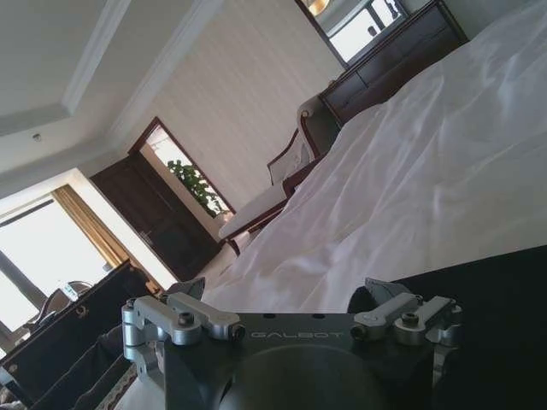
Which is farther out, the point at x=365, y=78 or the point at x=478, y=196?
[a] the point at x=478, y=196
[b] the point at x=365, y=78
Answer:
b
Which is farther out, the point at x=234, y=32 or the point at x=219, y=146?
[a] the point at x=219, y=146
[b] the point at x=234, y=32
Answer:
a
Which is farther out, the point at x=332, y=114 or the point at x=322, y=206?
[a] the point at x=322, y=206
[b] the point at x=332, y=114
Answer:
b
